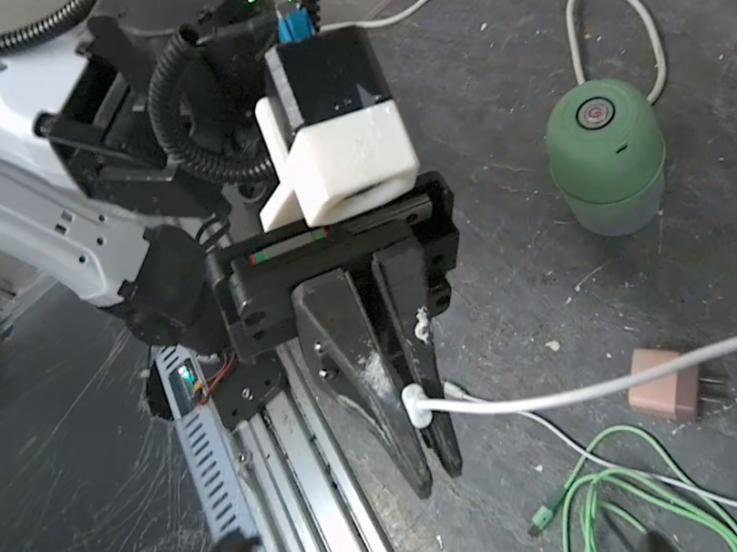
the mint green grinder at column 606, row 142_width ... 0.085 m.
the mint green grinder at column 606, row 142 measured length ... 0.120 m.
